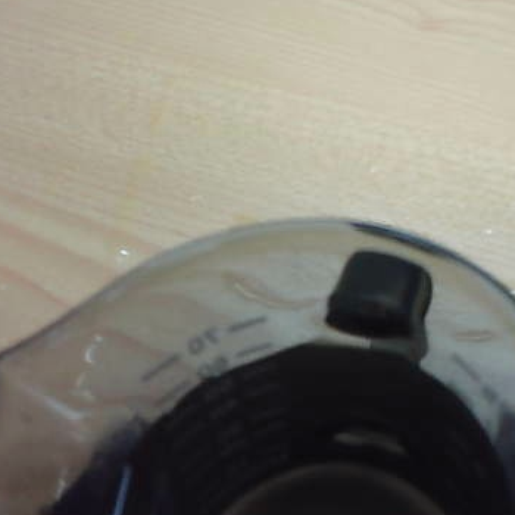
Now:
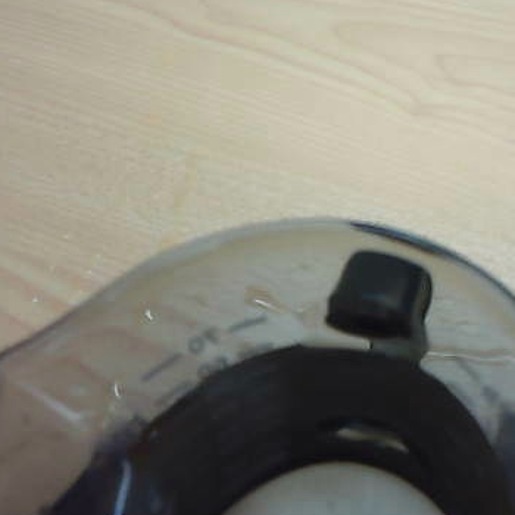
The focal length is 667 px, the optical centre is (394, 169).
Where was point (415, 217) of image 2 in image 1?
[425, 132]
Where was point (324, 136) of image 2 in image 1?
[320, 52]
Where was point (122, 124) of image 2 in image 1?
[93, 45]
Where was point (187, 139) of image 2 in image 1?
[165, 58]
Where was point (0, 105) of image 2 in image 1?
out of view
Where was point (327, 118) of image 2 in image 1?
[323, 35]
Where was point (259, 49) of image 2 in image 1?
out of view
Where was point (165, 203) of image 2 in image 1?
[138, 124]
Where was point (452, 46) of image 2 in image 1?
out of view
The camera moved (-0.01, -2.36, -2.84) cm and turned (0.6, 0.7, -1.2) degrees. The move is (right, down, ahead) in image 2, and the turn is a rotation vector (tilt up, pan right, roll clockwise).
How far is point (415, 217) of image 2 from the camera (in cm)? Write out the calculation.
Same point in image 1: (425, 132)
Lens distortion: small
Corrected for the turn = (425, 132) rotated by (-0.6, -0.7, 1.2) degrees = (418, 140)
Disparity in y = 140 - 217 = -77 px
Pixels from centre = 140 - 169 = -29 px
Depth = (focal length * move down - pixels from centre * move ahead) / disparity = (667 * (-2.36) - (-29) * (-2.84)) / (-77) = (-1574.12 - 82.36) / (-77) = -1656.48 / (-77) = 21.5 cm
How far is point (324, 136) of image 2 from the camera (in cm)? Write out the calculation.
Same point in image 1: (320, 52)
Lens distortion: small
Corrected for the turn = (320, 52) rotated by (-0.6, -0.7, 1.2) degrees = (314, 57)
Disparity in y = 57 - 136 = -79 px
Pixels from centre = 57 - 169 = -112 px
Depth = (focal length * move down - pixels from centre * move ahead) / disparity = (667 * (-2.36) - (-112) * (-2.84)) / (-79) = (-1574.12 - 318.08) / (-79) = -1892.2 / (-79) = 24.0 cm
